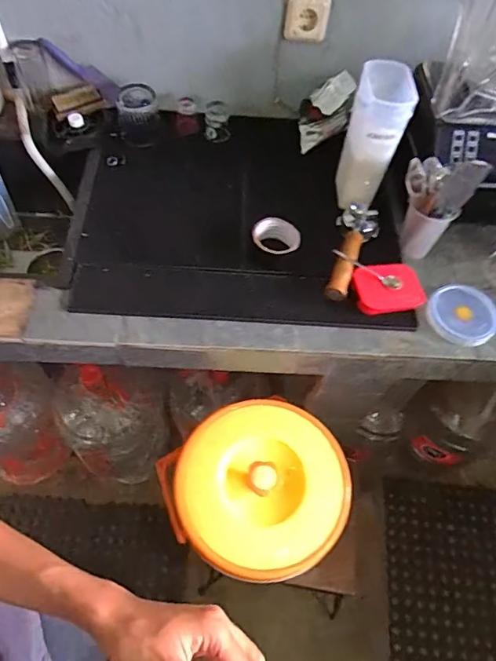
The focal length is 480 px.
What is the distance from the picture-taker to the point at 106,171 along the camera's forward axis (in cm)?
99.0

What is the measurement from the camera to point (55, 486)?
1.51 metres

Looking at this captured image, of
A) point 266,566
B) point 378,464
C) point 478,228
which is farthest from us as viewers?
point 378,464

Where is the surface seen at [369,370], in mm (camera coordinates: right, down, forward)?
(212, 69, 845)

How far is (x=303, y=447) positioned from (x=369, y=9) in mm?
815

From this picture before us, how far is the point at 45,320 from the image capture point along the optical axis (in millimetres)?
792

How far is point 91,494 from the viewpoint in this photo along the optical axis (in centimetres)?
149.6

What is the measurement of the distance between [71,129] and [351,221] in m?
0.61

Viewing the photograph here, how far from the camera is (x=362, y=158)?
858mm

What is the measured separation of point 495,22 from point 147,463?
134.9cm

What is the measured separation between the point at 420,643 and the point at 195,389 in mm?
953

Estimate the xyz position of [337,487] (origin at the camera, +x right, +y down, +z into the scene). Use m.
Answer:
(0.150, 0.261, 0.807)

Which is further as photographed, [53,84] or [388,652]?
[388,652]

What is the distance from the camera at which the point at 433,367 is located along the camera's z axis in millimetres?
827

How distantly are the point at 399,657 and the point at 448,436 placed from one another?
2.041ft

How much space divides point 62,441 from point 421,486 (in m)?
1.11

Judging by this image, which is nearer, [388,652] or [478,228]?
[478,228]

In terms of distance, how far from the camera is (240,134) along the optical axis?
3.435ft

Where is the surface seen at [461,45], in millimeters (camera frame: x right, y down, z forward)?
(343, -457, 776)

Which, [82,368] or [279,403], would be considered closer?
[279,403]

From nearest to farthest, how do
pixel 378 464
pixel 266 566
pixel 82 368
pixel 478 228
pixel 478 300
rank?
pixel 266 566, pixel 478 300, pixel 478 228, pixel 82 368, pixel 378 464

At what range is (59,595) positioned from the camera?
414 mm

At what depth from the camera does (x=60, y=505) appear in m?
1.49
